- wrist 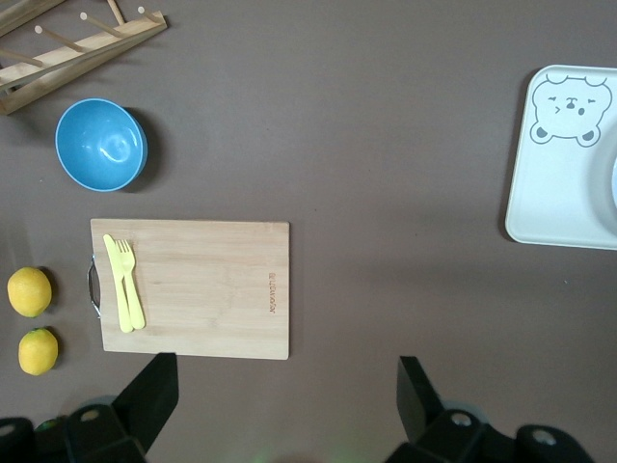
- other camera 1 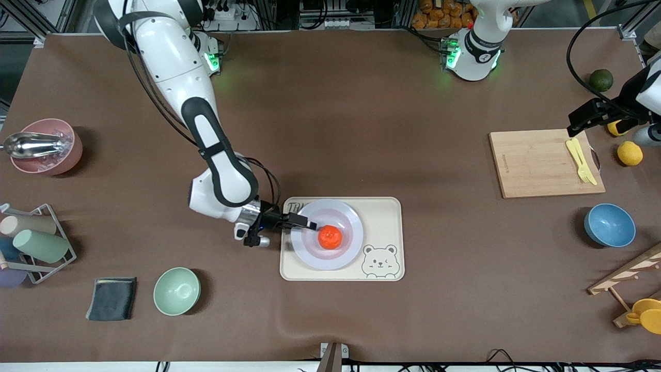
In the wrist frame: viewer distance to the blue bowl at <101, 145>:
23 in
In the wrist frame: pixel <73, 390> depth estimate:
27 in
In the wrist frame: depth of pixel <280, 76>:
22 in
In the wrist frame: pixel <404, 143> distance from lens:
23 in
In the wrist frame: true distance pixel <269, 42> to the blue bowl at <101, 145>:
12 in
